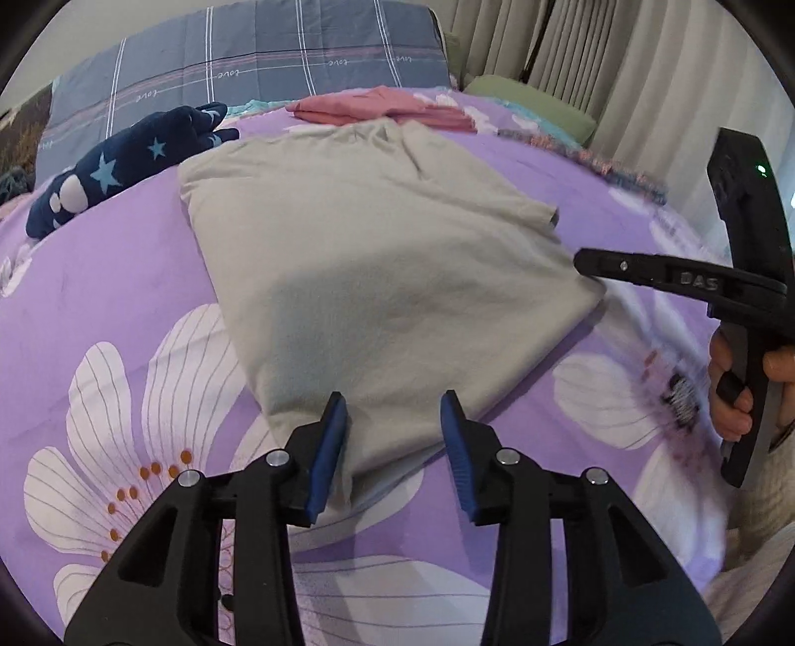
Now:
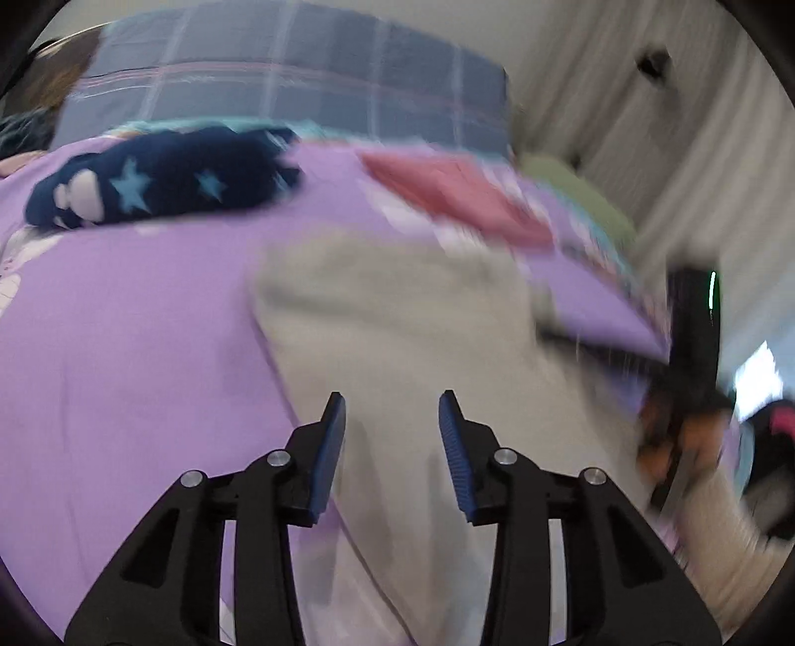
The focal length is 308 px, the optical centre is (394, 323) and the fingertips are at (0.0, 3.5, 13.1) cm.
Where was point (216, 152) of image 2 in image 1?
[155, 126]
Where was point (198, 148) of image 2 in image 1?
[144, 129]
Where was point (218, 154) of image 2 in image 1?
[157, 126]
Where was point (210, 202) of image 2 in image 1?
[159, 161]
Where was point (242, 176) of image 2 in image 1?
[179, 137]
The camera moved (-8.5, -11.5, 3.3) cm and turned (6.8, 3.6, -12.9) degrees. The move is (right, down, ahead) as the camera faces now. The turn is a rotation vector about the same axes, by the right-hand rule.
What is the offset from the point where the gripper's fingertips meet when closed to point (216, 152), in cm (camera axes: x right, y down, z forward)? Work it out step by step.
In image 1: (155, 126)
Lens distortion: too large to triangulate
Depth by eye ≈ 19.9 cm
Right of the camera ≈ -15.1 cm
Down from the camera ≈ -14.6 cm
Offset = (right, down, depth) - fingertips = (-15.1, -14.6, 19.9) - (0.0, 3.5, 13.1) = (-15.1, -18.1, 6.8) cm
Between the fingers? no
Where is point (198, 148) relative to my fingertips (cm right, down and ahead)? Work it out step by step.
In image 1: (144, 129)
Lens distortion: too large to triangulate
Depth by eye ≈ 19.4 cm
Right of the camera ≈ -17.1 cm
Down from the camera ≈ -15.2 cm
Offset = (right, down, depth) - fingertips = (-17.1, -15.2, 19.4) - (0.0, 3.5, 13.1) = (-17.1, -18.7, 6.3) cm
Between the fingers? no
